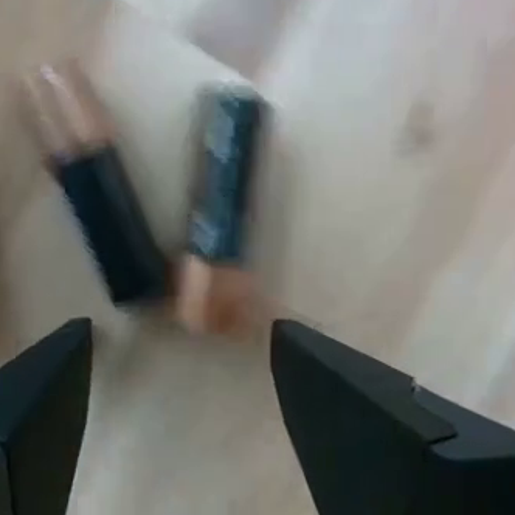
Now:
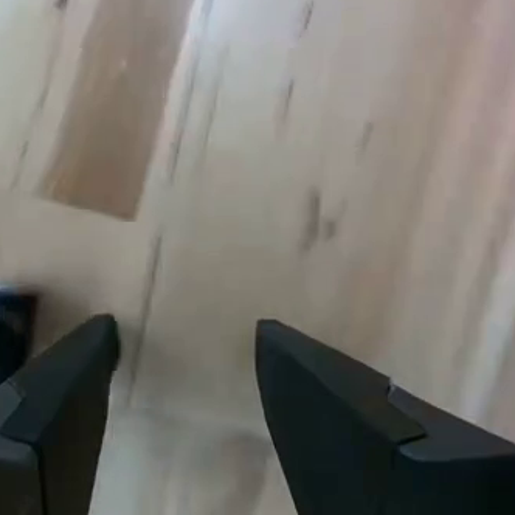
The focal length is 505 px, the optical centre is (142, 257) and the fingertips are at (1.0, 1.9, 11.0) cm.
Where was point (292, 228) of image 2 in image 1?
[397, 130]
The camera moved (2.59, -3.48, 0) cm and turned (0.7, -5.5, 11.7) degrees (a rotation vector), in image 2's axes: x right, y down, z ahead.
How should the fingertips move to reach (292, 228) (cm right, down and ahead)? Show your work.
In image 1: (397, 130)
Lens distortion: small
Without the rotation = (397, 130) rotated by (-0.7, 5.5, -11.7) degrees = (427, 74)
Disparity in y = 74 - 228 = -154 px
Pixels from centre = 74 - 257 = -183 px
Depth = (focal length * move down - pixels from centre * move ahead) / disparity = (505 * (-3.48) - (-183) * 0) / (-154) = (-1757.4 - 0) / (-154) = -1757.4 / (-154) = 11.4 cm
Right of the camera = (x - centre x) * depth / focal length = (292 - 142) * 11.4 / 505 = 3.4 cm
Down from the camera = (y - centre y) * depth / focal length = (228 - 257) * 11.4 / 505 = -0.7 cm
From the fingertips = (right, down, depth) - fingertips = (3.4, -0.7, 11.4) - (1.0, 1.9, 11.0) = (2.4, -2.6, 0.4) cm
Between the fingers? no
